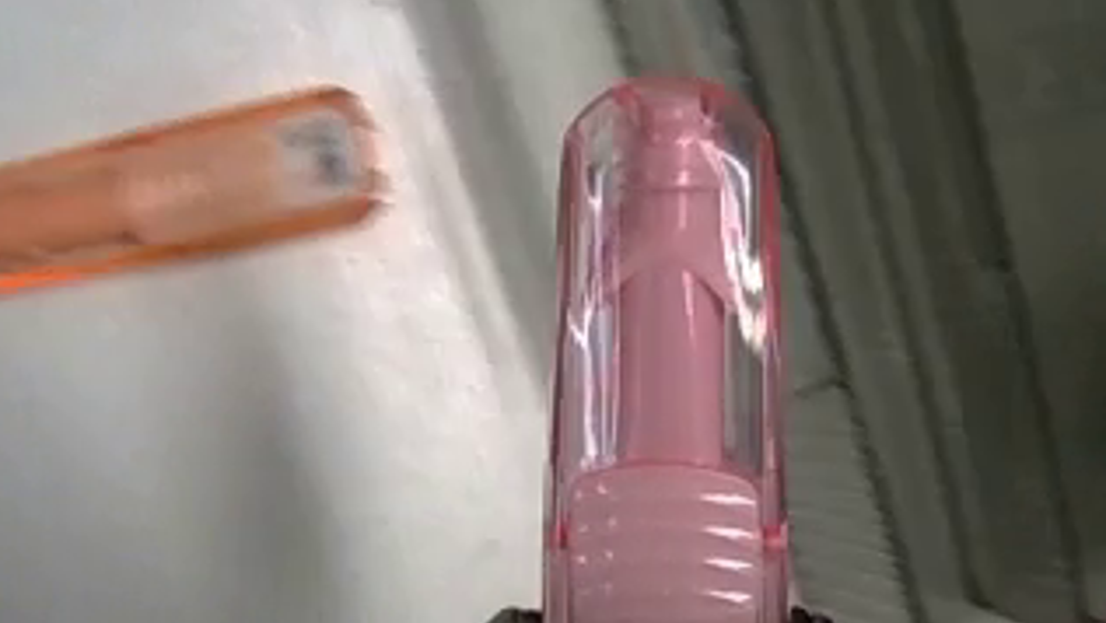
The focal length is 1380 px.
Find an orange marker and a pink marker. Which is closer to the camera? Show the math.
Orange marker: at (148, 190), depth ≈ 25.8 cm
Pink marker: at (663, 505), depth ≈ 13.9 cm
Comparison: 13.9 < 25.8
Closer to the camera: pink marker
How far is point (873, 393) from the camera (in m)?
0.329
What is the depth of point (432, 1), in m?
0.284
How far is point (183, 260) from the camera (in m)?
0.270
